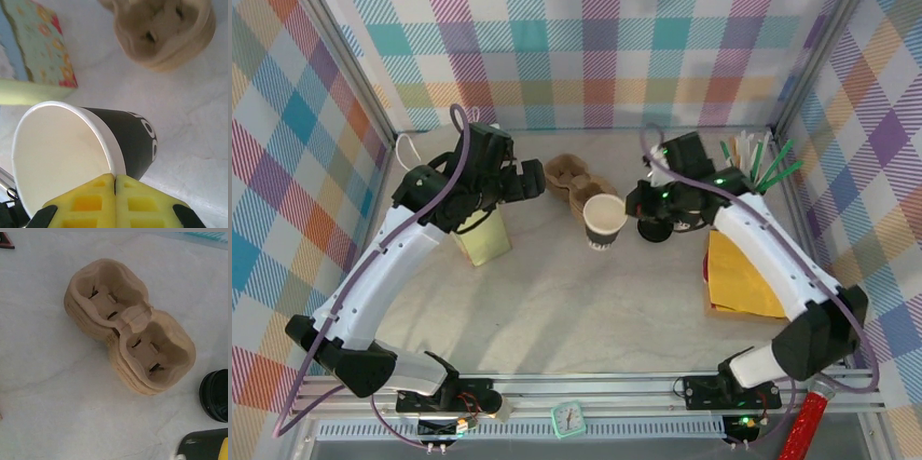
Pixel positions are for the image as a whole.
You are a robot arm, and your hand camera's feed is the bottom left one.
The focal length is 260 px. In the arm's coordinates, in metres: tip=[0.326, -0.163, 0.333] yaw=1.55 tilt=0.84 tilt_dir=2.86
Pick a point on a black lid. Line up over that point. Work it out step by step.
Black lid: pixel (223, 394)
Spot straight below the gripper: (27, 450)
Offset right in the image ≈ 0.328 m
Offset up in the image ≈ 0.087 m
Image right, in the arm's axes = (cos(yaw), sin(yaw)) = (cos(1.55), sin(1.55)) = (0.021, 1.000)
Image up, in the arm's axes = (-sin(yaw), cos(yaw)) = (-1.000, 0.021)
Move = offset right × image right + offset up × image up = 0.328 × (0.021, 1.000) + 0.087 × (-1.000, 0.021) = (-0.080, 0.330) m
New position = tip + move = (0.326, -0.163) + (-0.080, 0.330) = (0.246, 0.167) m
Distance to move = √((-0.080)² + 0.330²) = 0.340 m
Already lined up (within 0.02 m)? 0.340 ≥ 0.02, so no
